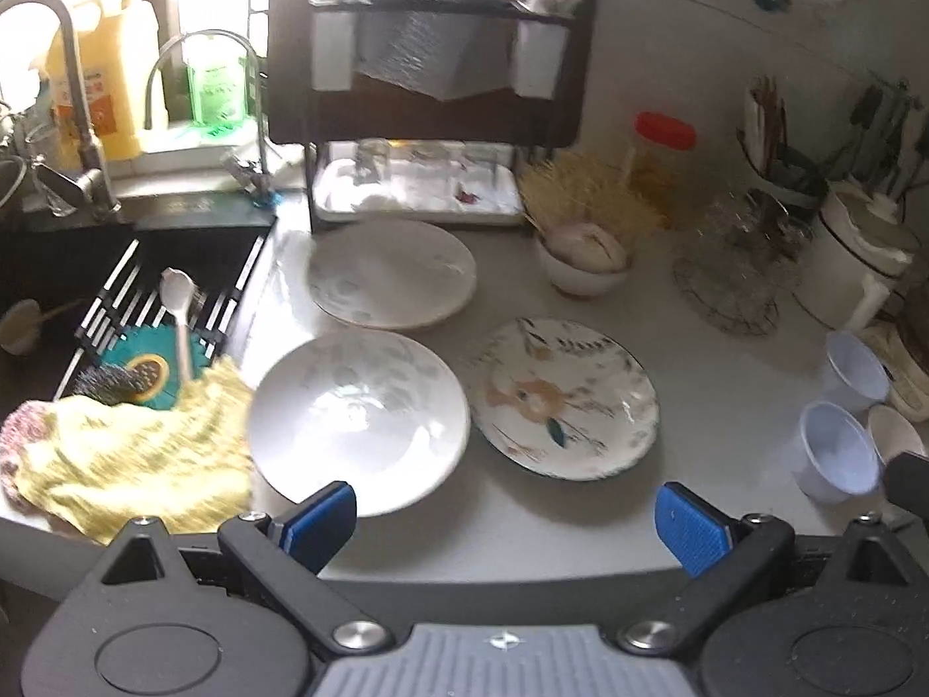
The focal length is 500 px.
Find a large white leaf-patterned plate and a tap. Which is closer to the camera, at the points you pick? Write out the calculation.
Large white leaf-patterned plate: pixel (558, 394), depth ~ 47.1 cm
Tap: pixel (260, 176), depth ~ 58.1 cm
Compare the depths: 47.1 < 58.1
Closer to the camera: large white leaf-patterned plate
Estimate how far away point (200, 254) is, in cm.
58.3
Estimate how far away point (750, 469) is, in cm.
46.0
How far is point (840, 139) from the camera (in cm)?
65.1
